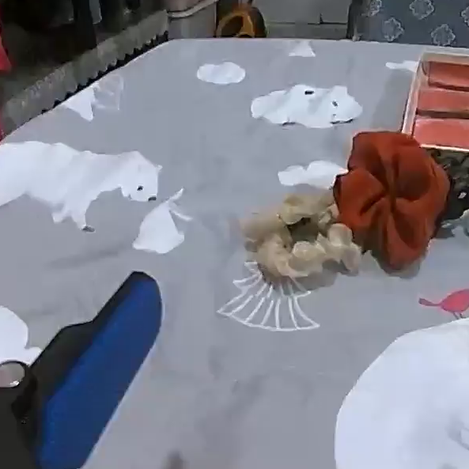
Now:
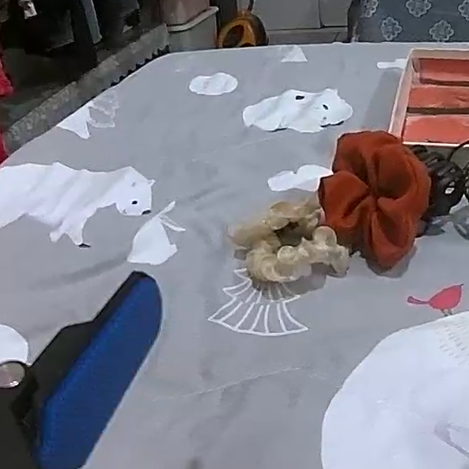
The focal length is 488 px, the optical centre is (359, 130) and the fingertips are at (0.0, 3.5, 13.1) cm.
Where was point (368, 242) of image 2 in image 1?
[383, 242]
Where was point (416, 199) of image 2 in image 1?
[433, 202]
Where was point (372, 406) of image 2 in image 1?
[386, 405]
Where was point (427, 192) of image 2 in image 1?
[444, 195]
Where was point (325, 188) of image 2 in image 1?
[341, 186]
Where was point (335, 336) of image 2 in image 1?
[348, 334]
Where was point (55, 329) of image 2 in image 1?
[55, 326]
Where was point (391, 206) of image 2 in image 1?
[408, 207]
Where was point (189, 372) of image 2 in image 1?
[197, 364]
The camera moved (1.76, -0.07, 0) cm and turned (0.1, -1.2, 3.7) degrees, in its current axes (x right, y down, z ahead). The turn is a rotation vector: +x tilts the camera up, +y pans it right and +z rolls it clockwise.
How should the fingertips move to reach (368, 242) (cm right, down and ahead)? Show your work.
Same point in image 1: (383, 242)
Lens distortion: small
With the camera's turn undone = (383, 242) rotated by (-0.1, 1.2, -3.7) degrees = (400, 241)
Disparity in x = 400 - 368 = 32 px
Pixels from centre = 400 - 359 = 41 px
Depth = (focal length * move right - pixels from centre * move ahead) / disparity = (488 * 1.76 - 41 * 0) / 32 = (858.88 - 0) / 32 = 858.88 / 32 = 26.8 cm
Right of the camera = (x - centre x) * depth / focal length = (368 - 359) * 26.8 / 488 = 0.5 cm
Down from the camera = (y - centre y) * depth / focal length = (242 - 130) * 26.8 / 488 = 6.2 cm
Offset = (right, down, depth) - fingertips = (0.5, 6.2, 26.8) - (0.0, 3.5, 13.1) = (0.5, 2.7, 13.7) cm
Would closing now pinch that exact spot? no
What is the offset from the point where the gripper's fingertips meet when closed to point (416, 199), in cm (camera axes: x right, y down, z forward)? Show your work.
Same point in image 1: (433, 202)
Lens distortion: small
With the camera's turn undone = (433, 202) rotated by (-0.1, 1.2, -3.7) degrees = (448, 198)
Disparity in x = 448 - 416 = 32 px
Pixels from centre = 448 - 359 = 89 px
Depth = (focal length * move right - pixels from centre * move ahead) / disparity = (488 * 1.76 - 89 * 0) / 32 = (858.88 - 0) / 32 = 858.88 / 32 = 26.8 cm
Right of the camera = (x - centre x) * depth / focal length = (416 - 359) * 26.8 / 488 = 3.1 cm
Down from the camera = (y - centre y) * depth / focal length = (199 - 130) * 26.8 / 488 = 3.8 cm
Offset = (right, down, depth) - fingertips = (3.1, 3.8, 26.8) - (0.0, 3.5, 13.1) = (3.1, 0.3, 13.7) cm
Would closing now pinch that exact spot? no
